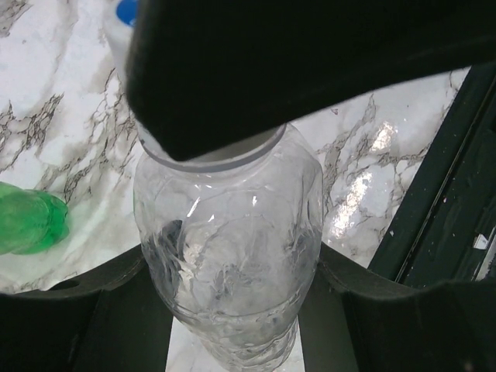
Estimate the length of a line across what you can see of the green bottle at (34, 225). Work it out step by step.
Real size: about 5.6 cm
Endpoints: (34, 191), (34, 253)
Size in the image = 253 - 191 = 62 px
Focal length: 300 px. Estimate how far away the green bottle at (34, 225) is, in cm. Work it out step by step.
Distance from the camera = focal length * real size / size in the image = 300 * 5.6 / 62 = 27.1 cm
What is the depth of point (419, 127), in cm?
33.2
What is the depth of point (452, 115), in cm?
33.6
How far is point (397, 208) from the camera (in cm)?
31.7
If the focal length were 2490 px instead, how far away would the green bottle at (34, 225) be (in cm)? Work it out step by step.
Distance from the camera = focal length * real size / size in the image = 2490 * 5.6 / 62 = 224.9 cm
